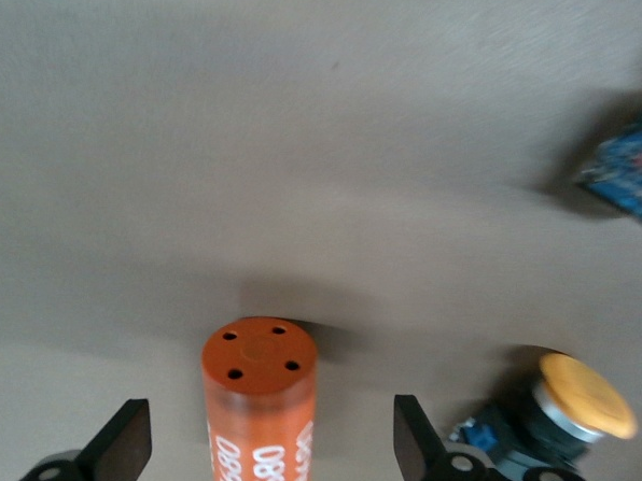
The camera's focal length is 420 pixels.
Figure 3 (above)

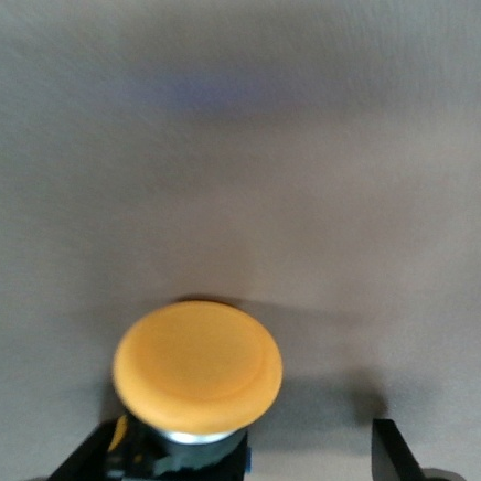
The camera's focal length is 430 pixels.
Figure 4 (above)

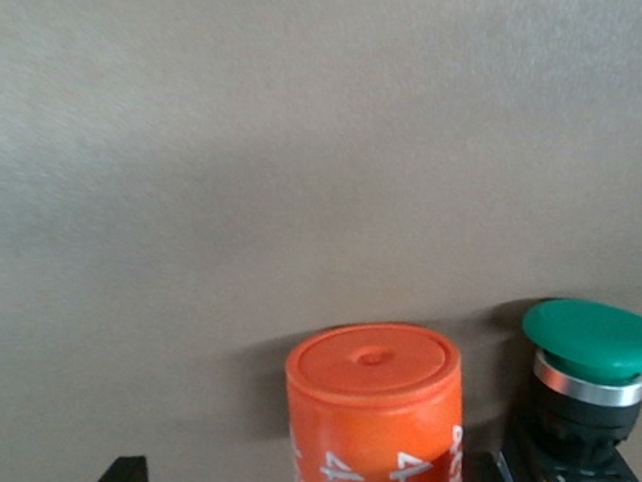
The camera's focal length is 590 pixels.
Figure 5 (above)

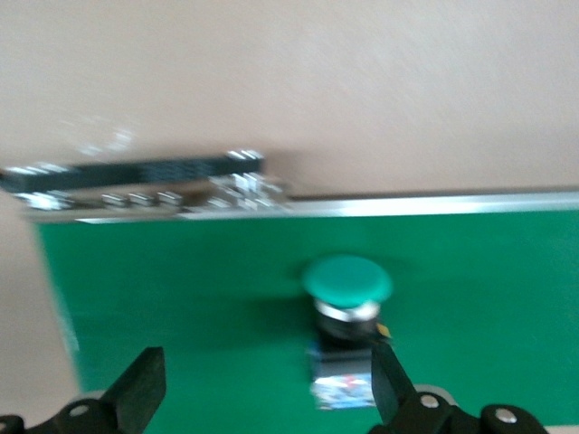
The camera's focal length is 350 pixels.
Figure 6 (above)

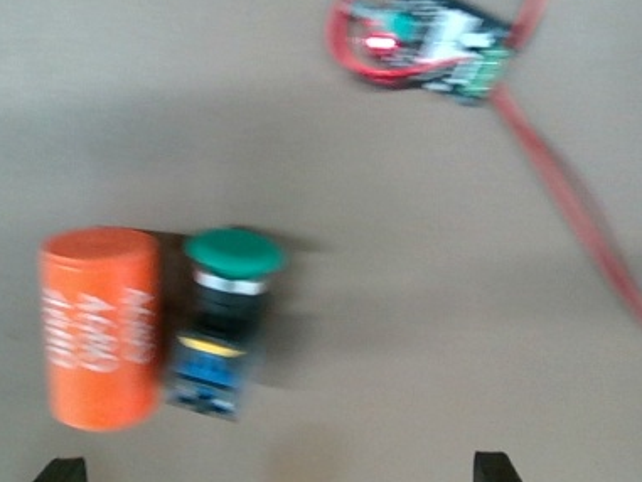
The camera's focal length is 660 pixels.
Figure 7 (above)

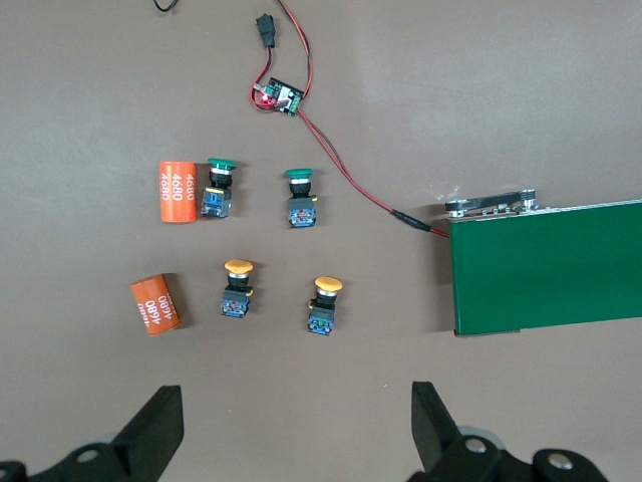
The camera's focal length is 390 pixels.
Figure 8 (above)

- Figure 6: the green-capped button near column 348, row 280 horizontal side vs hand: right
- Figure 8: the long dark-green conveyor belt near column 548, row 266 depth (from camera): 48.5 cm
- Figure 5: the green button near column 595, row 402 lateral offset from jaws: right: 7.5 cm
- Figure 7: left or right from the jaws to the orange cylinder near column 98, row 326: left
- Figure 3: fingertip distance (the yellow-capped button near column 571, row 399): 11.8 cm
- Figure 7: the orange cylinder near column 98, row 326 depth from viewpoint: 27.4 cm
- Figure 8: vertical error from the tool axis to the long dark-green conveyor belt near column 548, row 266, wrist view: up: 0.7 cm
